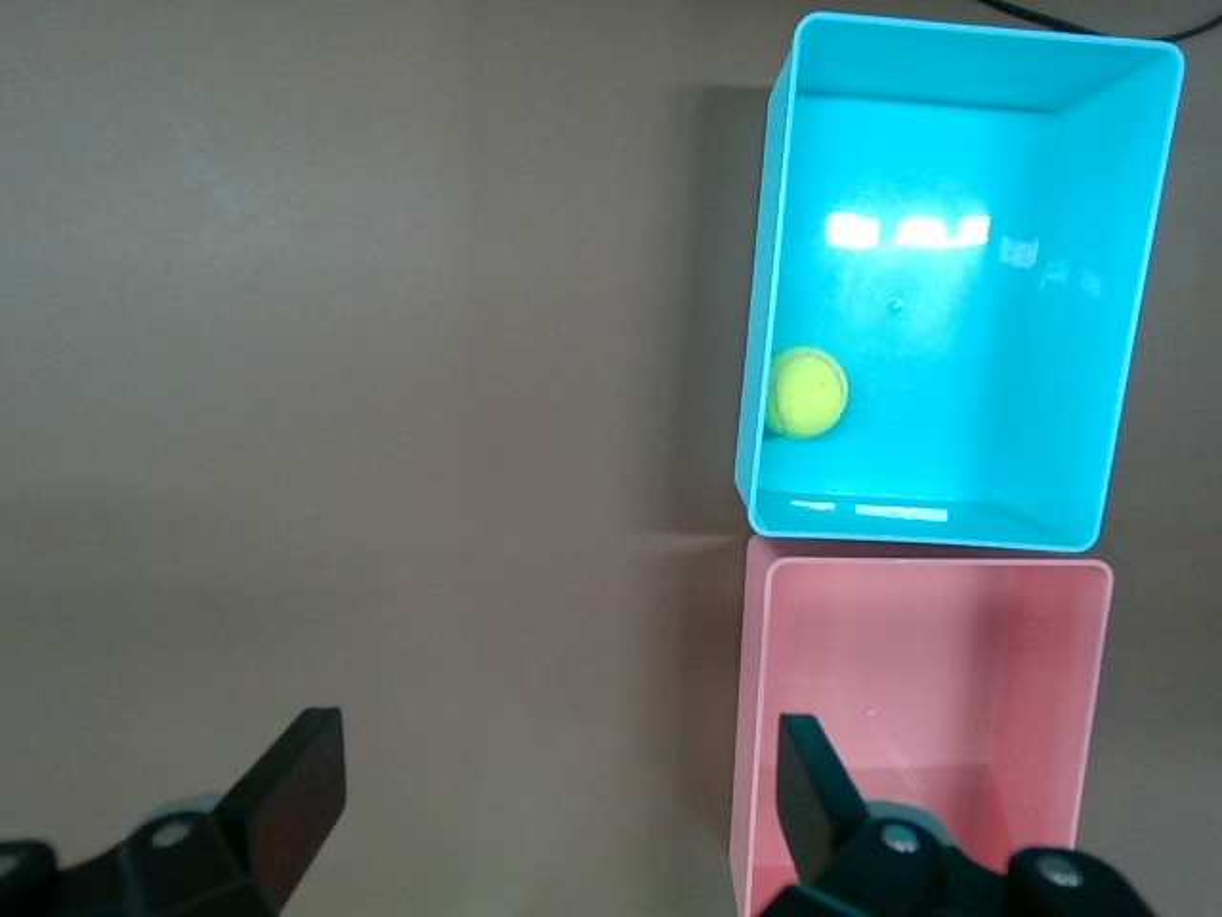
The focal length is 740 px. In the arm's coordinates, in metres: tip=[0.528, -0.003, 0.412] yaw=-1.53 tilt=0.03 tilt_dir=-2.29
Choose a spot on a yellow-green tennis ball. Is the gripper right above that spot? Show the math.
Yellow-green tennis ball: pixel (808, 383)
Going straight down, the gripper lands at: (583, 465)
Offset right in the picture ≈ 0.160 m
Offset up in the picture ≈ 0.063 m
Picture right, in the arm's axes = (cos(yaw), sin(yaw)) = (cos(-1.53), sin(-1.53)) = (0.041, -0.999)
Picture up, in the arm's axes = (-sin(yaw), cos(yaw)) = (0.999, 0.041)
Move = offset right × picture right + offset up × picture up = 0.160 × (0.041, -0.999) + 0.063 × (0.999, 0.041) = (0.069, -0.157) m
Goal = tip + move = (0.528, -0.003) + (0.069, -0.157) = (0.597, -0.160) m
Distance to move = √(0.069² + (-0.157)²) = 0.171 m
Lined up (within 0.02 m)? 0.171 ≥ 0.02, so no
